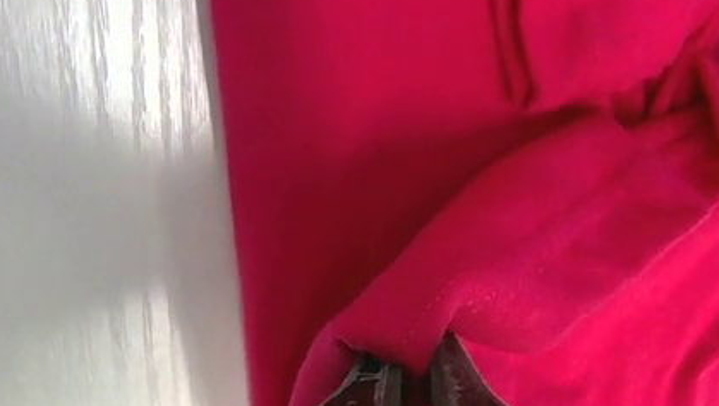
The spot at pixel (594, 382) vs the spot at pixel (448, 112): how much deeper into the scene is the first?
6.1 cm.

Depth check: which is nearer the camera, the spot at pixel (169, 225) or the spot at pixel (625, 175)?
The spot at pixel (169, 225).

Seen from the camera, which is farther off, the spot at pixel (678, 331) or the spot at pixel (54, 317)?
The spot at pixel (678, 331).

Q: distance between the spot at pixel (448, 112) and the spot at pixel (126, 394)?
9.3 cm.

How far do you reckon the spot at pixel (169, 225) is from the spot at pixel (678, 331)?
18.7 cm.

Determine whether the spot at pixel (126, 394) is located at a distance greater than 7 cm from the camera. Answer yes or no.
Yes.

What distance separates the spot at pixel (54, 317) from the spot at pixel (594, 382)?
16.5 cm.

